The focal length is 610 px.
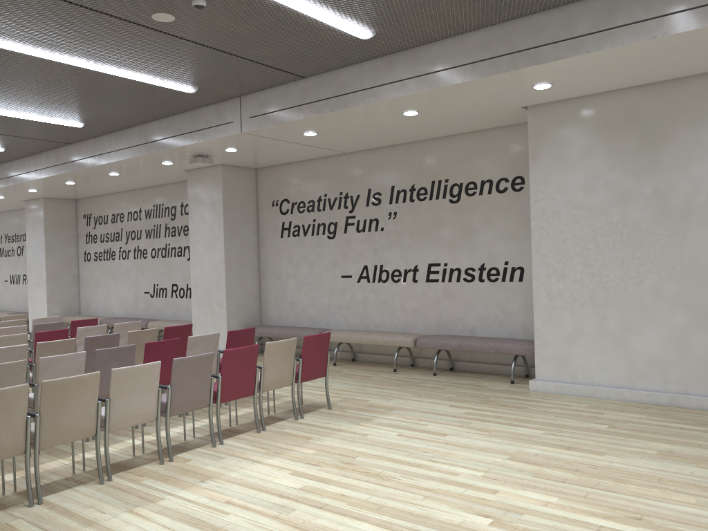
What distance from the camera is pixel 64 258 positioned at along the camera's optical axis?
1558 centimetres

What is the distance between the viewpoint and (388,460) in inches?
202

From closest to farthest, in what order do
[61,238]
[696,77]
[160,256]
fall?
[696,77] < [160,256] < [61,238]

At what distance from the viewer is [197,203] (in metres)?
11.5

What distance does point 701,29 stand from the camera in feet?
16.7

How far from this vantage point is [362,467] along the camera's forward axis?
16.3 feet

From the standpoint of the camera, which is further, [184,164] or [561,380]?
[184,164]

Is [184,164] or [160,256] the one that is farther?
[160,256]

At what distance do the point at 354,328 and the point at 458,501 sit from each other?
20.5ft

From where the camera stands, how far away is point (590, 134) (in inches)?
280

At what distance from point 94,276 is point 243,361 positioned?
36.1 ft

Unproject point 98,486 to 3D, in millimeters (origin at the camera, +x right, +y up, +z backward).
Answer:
(-1972, -1701, -4733)

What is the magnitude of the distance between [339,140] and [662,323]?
5058mm

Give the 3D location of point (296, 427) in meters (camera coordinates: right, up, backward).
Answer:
(-0.58, -1.64, -6.24)

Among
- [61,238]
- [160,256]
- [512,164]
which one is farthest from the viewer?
[61,238]

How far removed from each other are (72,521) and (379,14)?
4913mm

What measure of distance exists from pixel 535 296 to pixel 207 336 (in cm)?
397

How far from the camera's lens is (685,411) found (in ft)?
20.9

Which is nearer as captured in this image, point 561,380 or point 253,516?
point 253,516

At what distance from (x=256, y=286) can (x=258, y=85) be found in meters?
4.66

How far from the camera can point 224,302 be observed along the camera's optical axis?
11118 millimetres

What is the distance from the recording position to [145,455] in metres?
5.46

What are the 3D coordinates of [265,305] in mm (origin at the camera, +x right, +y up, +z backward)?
(-1694, -747, -11690)
